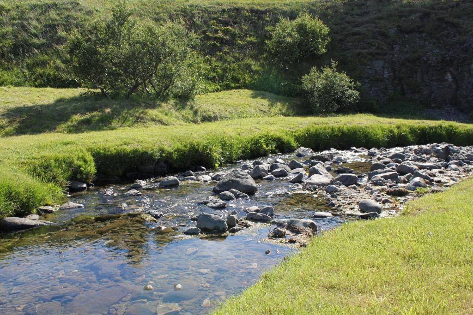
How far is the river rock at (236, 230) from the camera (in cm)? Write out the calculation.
Opposite edges: (228, 232), (242, 227)
Real size: about 36.9 cm
Size in pixels = sqrt((242 - 228)^2 + (232 - 227)^2) = 15 px
Focal length: about 380 px
Depth = focal length * real size / size in pixels = 380 * 36.9 / 15 = 934.8 cm
